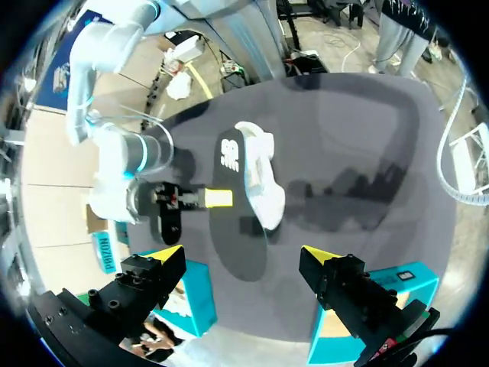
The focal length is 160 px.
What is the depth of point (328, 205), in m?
0.395
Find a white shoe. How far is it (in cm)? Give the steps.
Location: (265, 195)
Opposite edges: (251, 123), (272, 229)
Size in pixels = sqrt((272 - 251)^2 + (229 - 123)^2) = 108 px
Actual size ≈ 27.6 cm
Depth = focal length * actual size / size in pixels = 160 * 27.6 / 108 = 40.9 cm
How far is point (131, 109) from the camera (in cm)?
152.8
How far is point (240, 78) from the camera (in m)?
1.079
